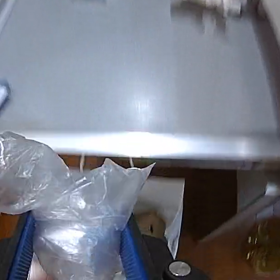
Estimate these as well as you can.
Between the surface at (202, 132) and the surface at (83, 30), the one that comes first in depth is the surface at (202, 132).
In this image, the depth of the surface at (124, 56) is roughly 299 millimetres.
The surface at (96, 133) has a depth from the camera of 260 millimetres.
